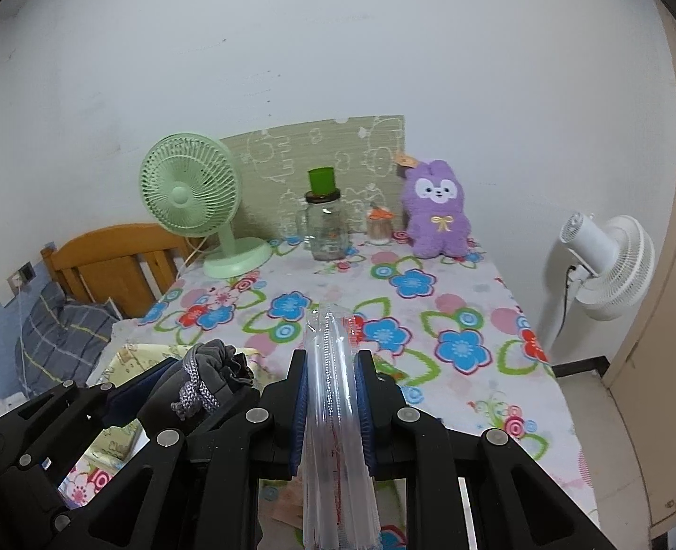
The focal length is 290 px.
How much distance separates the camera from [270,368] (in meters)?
0.373

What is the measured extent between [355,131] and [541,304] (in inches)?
30.59

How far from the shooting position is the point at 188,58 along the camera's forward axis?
0.500m

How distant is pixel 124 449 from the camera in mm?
233

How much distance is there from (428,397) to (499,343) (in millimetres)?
140

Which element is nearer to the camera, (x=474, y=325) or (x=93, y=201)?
(x=474, y=325)

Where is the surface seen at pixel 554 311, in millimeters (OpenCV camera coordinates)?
(747, 116, 793)

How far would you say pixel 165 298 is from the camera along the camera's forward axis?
0.562 m

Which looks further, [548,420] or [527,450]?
[548,420]

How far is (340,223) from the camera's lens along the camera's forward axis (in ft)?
1.919

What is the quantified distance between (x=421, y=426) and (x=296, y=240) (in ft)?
2.232

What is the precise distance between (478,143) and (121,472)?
750 millimetres

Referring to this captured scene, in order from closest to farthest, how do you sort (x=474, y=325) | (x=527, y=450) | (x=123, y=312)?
1. (x=527, y=450)
2. (x=474, y=325)
3. (x=123, y=312)

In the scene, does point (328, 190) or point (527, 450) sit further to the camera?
point (328, 190)

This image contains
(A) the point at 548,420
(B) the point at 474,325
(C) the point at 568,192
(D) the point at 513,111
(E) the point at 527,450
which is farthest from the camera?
(C) the point at 568,192

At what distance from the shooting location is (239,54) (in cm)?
50.4

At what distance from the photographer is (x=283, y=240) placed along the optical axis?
2.411 feet

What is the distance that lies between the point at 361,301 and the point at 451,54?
0.578 m

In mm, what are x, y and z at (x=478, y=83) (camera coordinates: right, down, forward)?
(321, -438, 499)

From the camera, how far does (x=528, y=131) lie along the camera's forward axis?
536 mm

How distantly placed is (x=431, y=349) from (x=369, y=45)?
2.018 ft

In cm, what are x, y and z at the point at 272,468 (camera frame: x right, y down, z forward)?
(-1.7, 5.0, 6.2)

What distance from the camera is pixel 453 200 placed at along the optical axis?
1.826 feet
